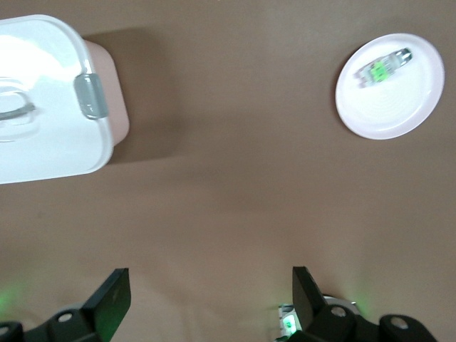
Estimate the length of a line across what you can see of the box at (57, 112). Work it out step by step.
Actual size ~ 24.7 cm
Endpoints: (57, 18), (57, 177)
Size in pixels = 177 - 18 = 159 px
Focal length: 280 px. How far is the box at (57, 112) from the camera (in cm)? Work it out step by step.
Distance from the camera = focal length * actual size / size in pixels = 280 * 24.7 / 159 = 43.5 cm
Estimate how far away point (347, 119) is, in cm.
52.8
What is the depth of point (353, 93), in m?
0.521
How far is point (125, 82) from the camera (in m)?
0.553
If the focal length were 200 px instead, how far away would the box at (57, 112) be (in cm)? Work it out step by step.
Distance from the camera = focal length * actual size / size in pixels = 200 * 24.7 / 159 = 31.1 cm
